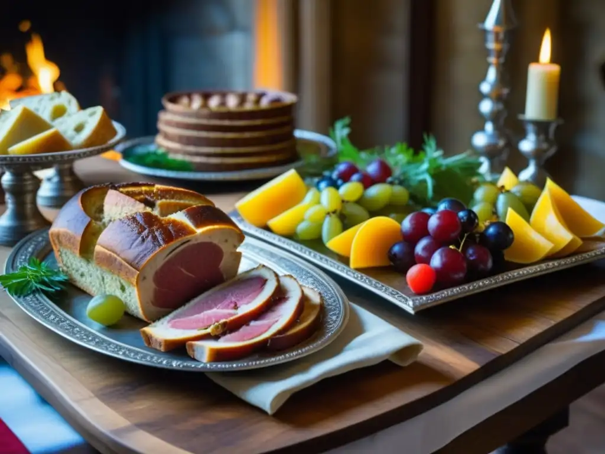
Prompt: Which lies at the greater depth: the point at (481, 336) or the stacked pancake cake seen at (228, 129)? Reply in plain English.
Response: Between the point at (481, 336) and the stacked pancake cake seen at (228, 129), the one lying at greater depth is the stacked pancake cake seen at (228, 129).

Prompt: distance from camera to the white linen napkin? Reply in plain English.
Response: In camera coordinates, the white linen napkin has a depth of 1.11 meters.

Prompt: Find the distance between the ornate silver tray seen at (130, 326) and the camera. Reply in plain English.
Response: The z-distance from the camera to the ornate silver tray seen at (130, 326) is 1.21 meters.

Prompt: Need depth of the bread loaf from the camera. Reply in plain English.
Response: From the lens, the bread loaf is about 1.21 meters away.

Prompt: So which is further, the green leafy garnish seen at (417, 166) or the crusty bread slice seen at (216, 310)? Reply in plain English.
Response: Of the green leafy garnish seen at (417, 166) and the crusty bread slice seen at (216, 310), the one sitting further away is the green leafy garnish.

Prompt: What's the depth of the point at (243, 133) in this frame? Reply in plain English.
Response: Looking through the camera, the point at (243, 133) is about 1.81 meters away.

Prompt: What's the depth to the point at (402, 363)? Reply in plain English.
Response: The distance between the lens and the point at (402, 363) is 1.14 meters.

Prompt: dist the ornate silver tray seen at (130, 326) to the point at (353, 327)? Reply in plain English.
Response: In the real scene, the ornate silver tray seen at (130, 326) and the point at (353, 327) are separated by 0.23 meters, point to point.

